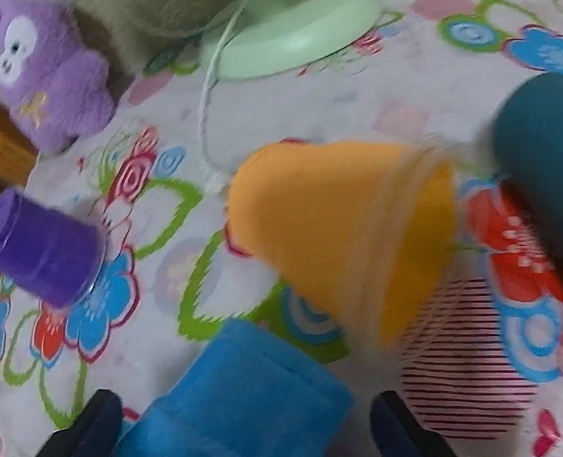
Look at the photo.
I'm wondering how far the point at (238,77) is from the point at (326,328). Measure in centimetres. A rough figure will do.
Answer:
My estimate is 21 centimetres.
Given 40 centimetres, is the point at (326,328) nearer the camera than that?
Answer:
yes
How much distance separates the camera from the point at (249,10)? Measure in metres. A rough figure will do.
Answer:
0.27 metres, roughly.
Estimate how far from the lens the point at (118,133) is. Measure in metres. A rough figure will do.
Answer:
I'd say 0.32 metres.
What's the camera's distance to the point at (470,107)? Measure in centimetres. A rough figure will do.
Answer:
Close to 18 centimetres.
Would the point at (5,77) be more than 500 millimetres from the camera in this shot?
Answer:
no
